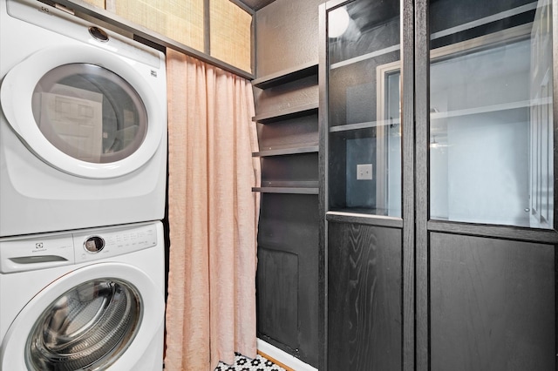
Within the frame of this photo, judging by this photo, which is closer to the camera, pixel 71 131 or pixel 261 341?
pixel 71 131

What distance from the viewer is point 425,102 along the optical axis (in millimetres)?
1058

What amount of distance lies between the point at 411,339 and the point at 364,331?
206 mm

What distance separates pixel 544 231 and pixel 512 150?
0.95ft

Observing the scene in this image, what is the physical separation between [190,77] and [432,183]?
1.38 m

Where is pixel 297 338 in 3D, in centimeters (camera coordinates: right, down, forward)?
(12, 101, 179)

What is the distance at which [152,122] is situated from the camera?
4.49ft

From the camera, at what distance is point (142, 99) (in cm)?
135

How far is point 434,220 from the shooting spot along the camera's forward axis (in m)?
1.05

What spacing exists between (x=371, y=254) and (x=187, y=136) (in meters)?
1.16

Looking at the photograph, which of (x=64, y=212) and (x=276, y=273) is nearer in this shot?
(x=64, y=212)

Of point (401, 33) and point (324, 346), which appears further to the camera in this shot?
point (324, 346)

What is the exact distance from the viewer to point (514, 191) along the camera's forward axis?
37.9 inches

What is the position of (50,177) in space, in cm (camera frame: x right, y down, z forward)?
(-89, -3, 106)

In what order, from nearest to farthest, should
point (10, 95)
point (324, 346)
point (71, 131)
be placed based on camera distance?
point (10, 95), point (71, 131), point (324, 346)

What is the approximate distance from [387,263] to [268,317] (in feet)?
3.69

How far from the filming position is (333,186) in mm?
1380

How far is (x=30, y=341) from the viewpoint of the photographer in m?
1.02

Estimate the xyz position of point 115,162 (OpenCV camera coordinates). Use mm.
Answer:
(-745, -105, 1241)

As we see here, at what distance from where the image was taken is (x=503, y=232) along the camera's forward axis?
3.06ft

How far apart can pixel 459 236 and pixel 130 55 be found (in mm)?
1646

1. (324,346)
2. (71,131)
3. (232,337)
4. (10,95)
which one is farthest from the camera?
(232,337)

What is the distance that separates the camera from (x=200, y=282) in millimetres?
1597
